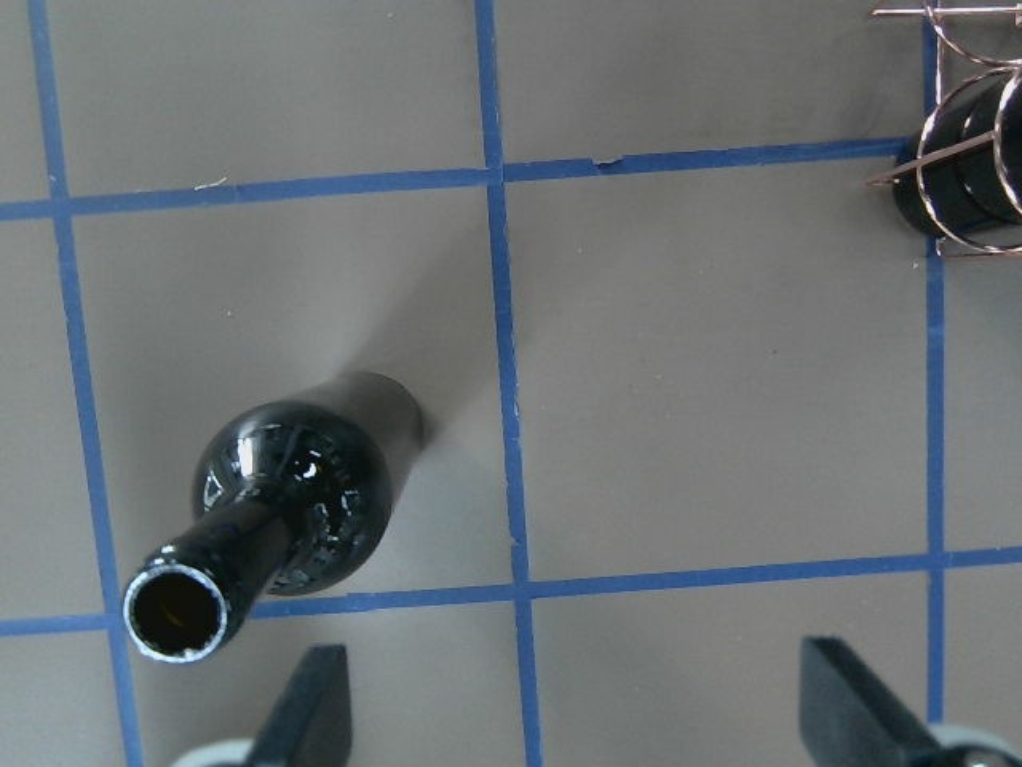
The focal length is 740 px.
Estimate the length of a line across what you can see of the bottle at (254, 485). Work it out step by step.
Real size: about 6.8 cm
Opposite edges: (222, 428), (316, 592)
Apparent size = sqrt((316 - 222)^2 + (592 - 428)^2) = 189 px
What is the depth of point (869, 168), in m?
0.410
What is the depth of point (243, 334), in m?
0.416
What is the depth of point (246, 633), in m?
0.436
